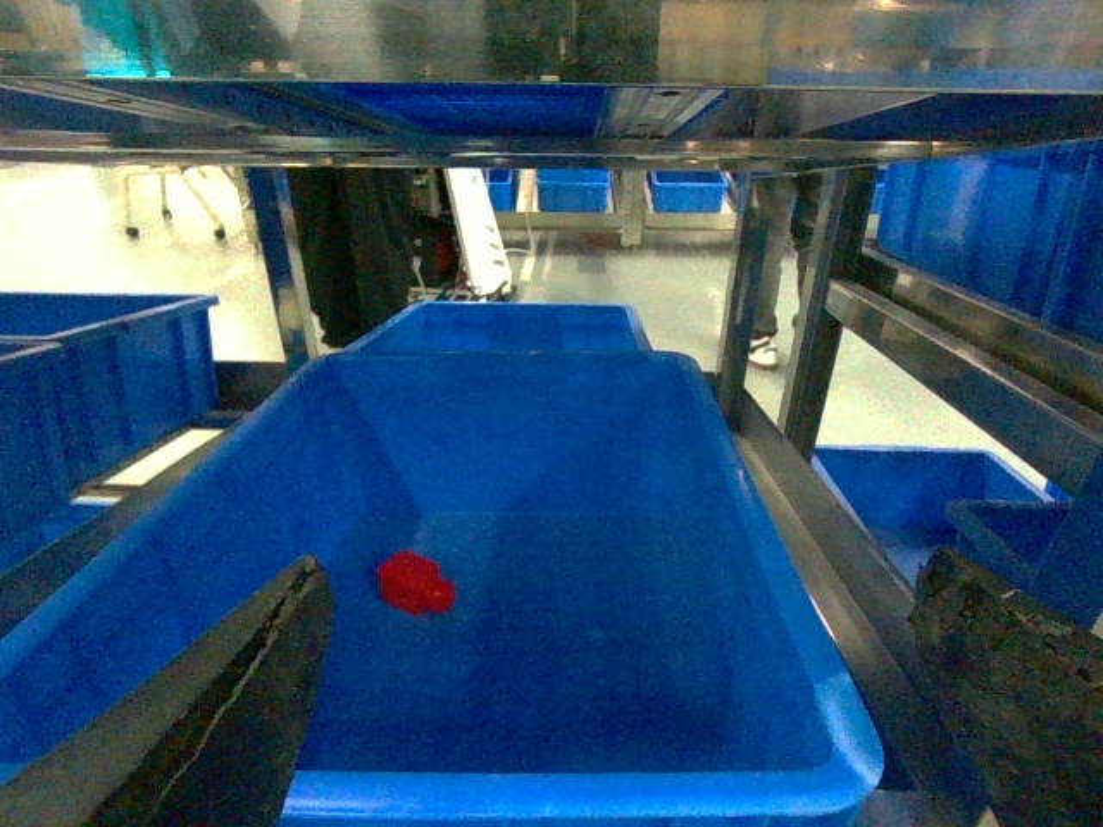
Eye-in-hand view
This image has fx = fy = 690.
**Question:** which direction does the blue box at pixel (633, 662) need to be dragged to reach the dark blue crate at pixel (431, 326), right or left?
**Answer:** left

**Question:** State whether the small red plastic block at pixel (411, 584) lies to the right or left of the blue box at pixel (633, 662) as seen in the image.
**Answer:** left

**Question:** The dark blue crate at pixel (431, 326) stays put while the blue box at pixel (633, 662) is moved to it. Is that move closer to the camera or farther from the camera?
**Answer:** farther

